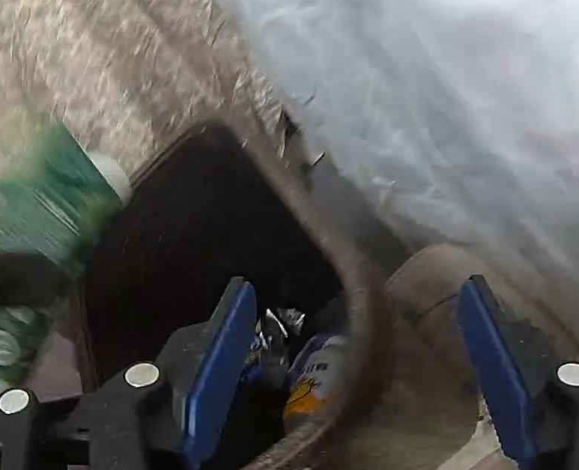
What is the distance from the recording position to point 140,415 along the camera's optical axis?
2.97 inches

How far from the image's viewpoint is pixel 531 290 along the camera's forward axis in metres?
0.334

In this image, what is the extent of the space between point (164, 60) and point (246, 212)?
0.452 meters

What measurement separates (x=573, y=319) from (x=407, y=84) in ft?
0.652

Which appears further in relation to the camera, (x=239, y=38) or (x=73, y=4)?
(x=239, y=38)

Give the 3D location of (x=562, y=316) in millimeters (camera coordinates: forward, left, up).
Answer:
(287, -192, -65)

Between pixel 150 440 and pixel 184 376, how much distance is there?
17 mm

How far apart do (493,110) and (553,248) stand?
9.3cm

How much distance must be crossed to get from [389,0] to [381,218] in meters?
0.450

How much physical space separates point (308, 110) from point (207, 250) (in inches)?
8.72

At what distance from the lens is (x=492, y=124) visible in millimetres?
196

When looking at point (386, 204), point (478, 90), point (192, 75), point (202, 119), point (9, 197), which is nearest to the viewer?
point (9, 197)

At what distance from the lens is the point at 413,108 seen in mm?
317

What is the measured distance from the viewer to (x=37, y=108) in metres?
0.695

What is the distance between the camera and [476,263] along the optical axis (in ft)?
1.611

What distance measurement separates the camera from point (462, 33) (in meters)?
0.172

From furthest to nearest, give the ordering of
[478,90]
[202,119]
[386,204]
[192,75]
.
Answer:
[192,75] → [386,204] → [202,119] → [478,90]

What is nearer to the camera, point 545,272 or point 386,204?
point 545,272

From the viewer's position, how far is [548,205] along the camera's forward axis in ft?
0.649

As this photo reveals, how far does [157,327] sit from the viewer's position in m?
0.433

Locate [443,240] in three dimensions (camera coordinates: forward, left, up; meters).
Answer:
(0.543, -0.186, -0.009)

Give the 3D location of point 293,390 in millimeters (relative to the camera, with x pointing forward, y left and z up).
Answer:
(453, -1, -159)

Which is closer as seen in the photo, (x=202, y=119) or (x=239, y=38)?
(x=202, y=119)
